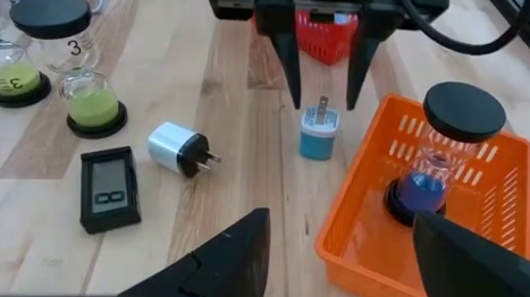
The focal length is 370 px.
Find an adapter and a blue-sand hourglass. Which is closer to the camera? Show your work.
Adapter: pixel (177, 144), depth ≈ 26.8 cm
Blue-sand hourglass: pixel (464, 113), depth ≈ 20.8 cm
Depths: 20.8 < 26.8
Closer: blue-sand hourglass
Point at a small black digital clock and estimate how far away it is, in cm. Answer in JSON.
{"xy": [109, 187], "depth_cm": 25.9}
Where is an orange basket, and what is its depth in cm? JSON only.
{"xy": [364, 244], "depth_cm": 26.2}
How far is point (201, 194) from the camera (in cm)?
27.8
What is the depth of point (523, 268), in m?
0.070
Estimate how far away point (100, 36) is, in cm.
39.6
